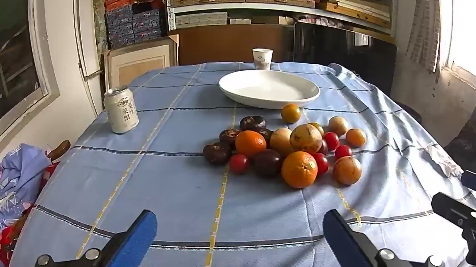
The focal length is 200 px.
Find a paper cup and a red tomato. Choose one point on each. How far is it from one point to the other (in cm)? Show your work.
Paper cup: pixel (261, 55), depth ≈ 63.4 cm
Red tomato: pixel (239, 162), depth ≈ 27.6 cm
Offset in the image plane ≈ 36.2 cm
Depth offset = 63.4 - 27.6 = 35.8 cm
Straight-line distance = sqrt(offset in the image plane^2 + depth offset^2) = sqrt(36.2^2 + 35.8^2) = 50.9 cm
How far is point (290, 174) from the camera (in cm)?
24.3
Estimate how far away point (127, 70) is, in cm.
130.3
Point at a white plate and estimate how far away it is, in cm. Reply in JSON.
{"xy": [254, 88], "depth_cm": 53.8}
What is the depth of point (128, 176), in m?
0.28
